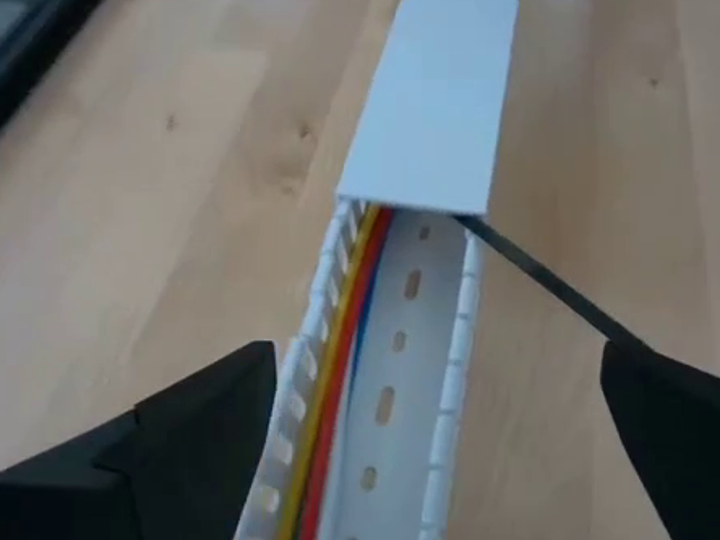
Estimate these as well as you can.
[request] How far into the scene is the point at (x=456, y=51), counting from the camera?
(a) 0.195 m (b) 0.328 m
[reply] (a) 0.195 m
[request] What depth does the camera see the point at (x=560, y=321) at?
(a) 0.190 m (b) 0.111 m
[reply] (a) 0.190 m
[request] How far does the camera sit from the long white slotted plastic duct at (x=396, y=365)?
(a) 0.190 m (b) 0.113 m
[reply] (a) 0.190 m
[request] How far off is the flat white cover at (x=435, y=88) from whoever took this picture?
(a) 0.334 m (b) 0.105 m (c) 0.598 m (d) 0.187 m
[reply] (d) 0.187 m
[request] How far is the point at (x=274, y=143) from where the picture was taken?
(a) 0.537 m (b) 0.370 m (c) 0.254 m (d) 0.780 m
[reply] (c) 0.254 m
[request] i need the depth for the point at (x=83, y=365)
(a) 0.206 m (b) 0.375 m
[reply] (a) 0.206 m
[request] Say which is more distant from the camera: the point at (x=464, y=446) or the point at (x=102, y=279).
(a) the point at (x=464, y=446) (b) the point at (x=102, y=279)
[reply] (b) the point at (x=102, y=279)
